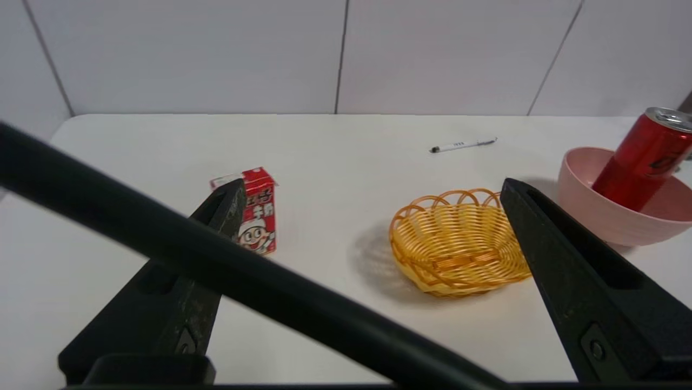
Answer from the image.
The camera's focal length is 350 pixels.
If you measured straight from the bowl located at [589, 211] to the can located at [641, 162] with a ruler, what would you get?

3.0 inches

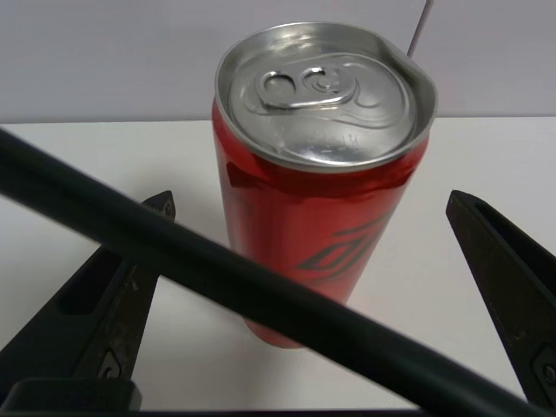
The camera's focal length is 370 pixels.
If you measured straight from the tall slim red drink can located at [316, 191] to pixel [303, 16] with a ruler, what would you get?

7.3 inches

